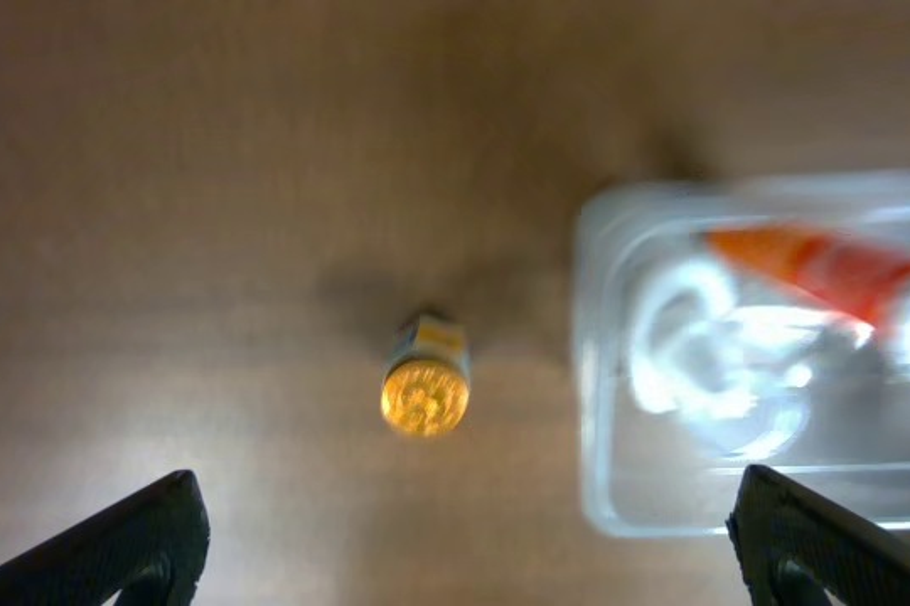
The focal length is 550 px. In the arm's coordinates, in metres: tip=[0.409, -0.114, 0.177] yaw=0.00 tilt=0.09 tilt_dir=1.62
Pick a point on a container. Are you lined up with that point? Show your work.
Container: pixel (890, 443)
Going straight down, the gripper lands at: (476, 235)
Gap right in the picture ≈ 0.244 m
Gap up in the picture ≈ -0.123 m
Picture right, in the arm's axes = (cos(yaw), sin(yaw)) = (cos(0.00), sin(0.00)) = (1.000, 0.000)
Picture up, in the arm's axes = (-sin(yaw), cos(yaw)) = (0.000, 1.000)
Move = gap right × picture right + gap up × picture up = 0.244 × (1.000, 0.000) + (-0.123) × (0.000, 1.000) = (0.244, -0.123) m
Goal = tip + move = (0.409, -0.114) + (0.244, -0.123) = (0.653, -0.237) m
Distance to move = √(0.244² + (-0.123)²) = 0.273 m
Lined up (within 0.02 m)? 0.273 ≥ 0.02, so no
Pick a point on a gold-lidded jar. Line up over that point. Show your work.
Gold-lidded jar: pixel (427, 379)
Going straight down, the gripper lands at: (476, 235)
Gap right in the picture ≈ -0.021 m
Gap up in the picture ≈ -0.053 m
Picture right, in the arm's axes = (cos(yaw), sin(yaw)) = (cos(0.00), sin(0.00)) = (1.000, 0.000)
Picture up, in the arm's axes = (-sin(yaw), cos(yaw)) = (0.000, 1.000)
Move = gap right × picture right + gap up × picture up = -0.021 × (1.000, 0.000) + (-0.053) × (0.000, 1.000) = (-0.021, -0.053) m
Goal = tip + move = (0.409, -0.114) + (-0.021, -0.053) = (0.388, -0.167) m
Distance to move = √((-0.021)² + (-0.053)²) = 0.057 m
Already lined up (within 0.02 m)? 0.057 ≥ 0.02, so no
